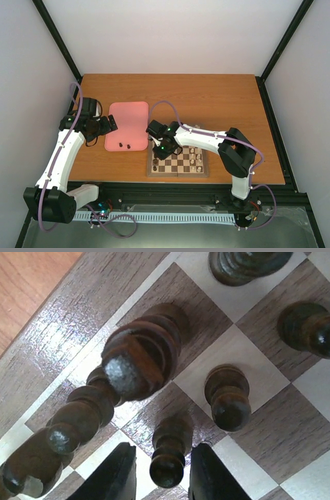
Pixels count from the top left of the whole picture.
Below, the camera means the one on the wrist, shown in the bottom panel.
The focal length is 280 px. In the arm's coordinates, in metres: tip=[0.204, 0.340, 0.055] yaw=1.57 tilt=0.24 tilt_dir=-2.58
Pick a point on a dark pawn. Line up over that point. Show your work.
Dark pawn: at (171, 439)
Spot straight below the gripper: (165, 459)
Error right in the picture ≈ 0.001 m
Error up in the picture ≈ 0.005 m
Picture right, in the arm's axes = (cos(yaw), sin(yaw)) = (cos(1.57), sin(1.57)) = (0.001, 1.000)
Picture up, in the arm's axes = (-sin(yaw), cos(yaw)) = (-1.000, 0.001)
Move = error right × picture right + error up × picture up = 0.001 × (0.001, 1.000) + 0.005 × (-1.000, 0.001) = (-0.005, 0.001) m
Target = tip + move = (0.204, 0.340) + (-0.005, 0.001) = (0.199, 0.341) m
Length of the move = √((-0.005)² + 0.001²) = 0.005 m
Lined up to begin with (within 0.02 m)? 0.005 < 0.02, so yes
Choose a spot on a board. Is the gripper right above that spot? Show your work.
Board: at (41, 346)
Spot straight below the gripper: (165, 459)
Error right in the picture ≈ -0.052 m
Error up in the picture ≈ 0.035 m
Picture right, in the arm's axes = (cos(yaw), sin(yaw)) = (cos(1.57), sin(1.57)) = (0.001, 1.000)
Picture up, in the arm's axes = (-sin(yaw), cos(yaw)) = (-1.000, 0.001)
Move = error right × picture right + error up × picture up = -0.052 × (0.001, 1.000) + 0.035 × (-1.000, 0.001) = (-0.035, -0.052) m
Target = tip + move = (0.204, 0.340) + (-0.035, -0.052) = (0.169, 0.288) m
Length of the move = √((-0.035)² + (-0.052)²) = 0.063 m
Lined up (within 0.02 m)? 0.063 ≥ 0.02, so no
